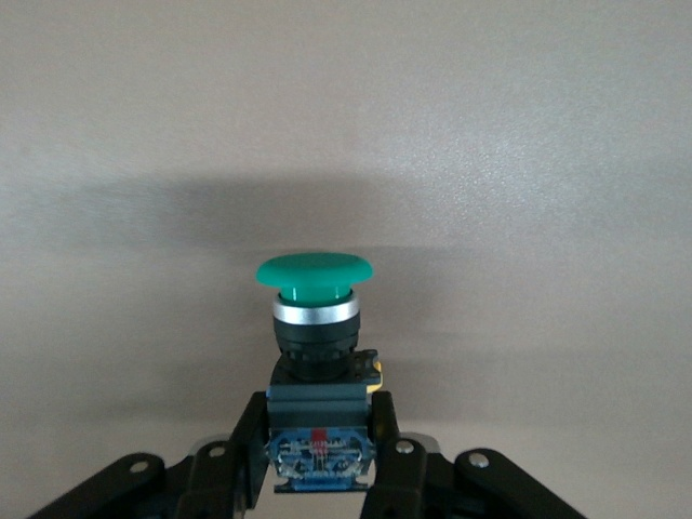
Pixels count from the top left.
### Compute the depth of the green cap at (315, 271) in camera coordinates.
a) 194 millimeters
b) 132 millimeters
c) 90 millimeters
b) 132 millimeters

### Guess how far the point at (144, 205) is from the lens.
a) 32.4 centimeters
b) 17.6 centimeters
b) 17.6 centimeters

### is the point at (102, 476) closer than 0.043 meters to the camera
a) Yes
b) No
b) No

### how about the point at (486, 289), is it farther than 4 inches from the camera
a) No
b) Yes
b) Yes

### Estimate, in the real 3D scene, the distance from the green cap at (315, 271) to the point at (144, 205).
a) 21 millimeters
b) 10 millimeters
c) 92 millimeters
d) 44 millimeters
c) 92 millimeters

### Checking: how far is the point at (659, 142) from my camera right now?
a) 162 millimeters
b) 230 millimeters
a) 162 millimeters

